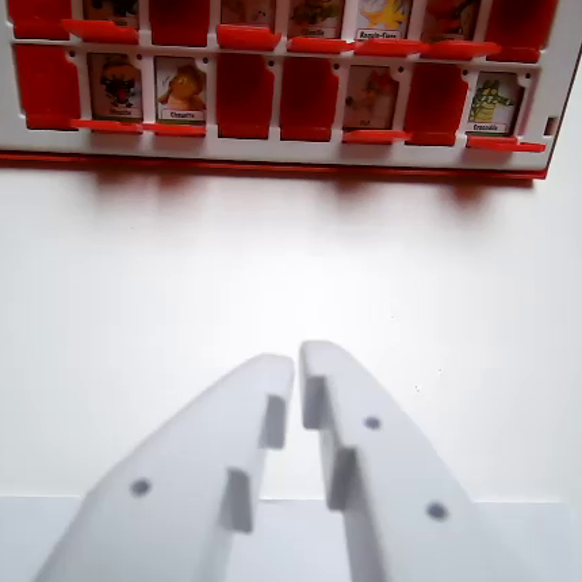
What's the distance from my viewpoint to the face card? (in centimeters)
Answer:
About 23.3 cm
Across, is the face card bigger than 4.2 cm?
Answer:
Nope
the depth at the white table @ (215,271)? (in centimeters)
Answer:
About 23.0 cm
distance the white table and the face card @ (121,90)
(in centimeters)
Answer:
About 10.2 cm
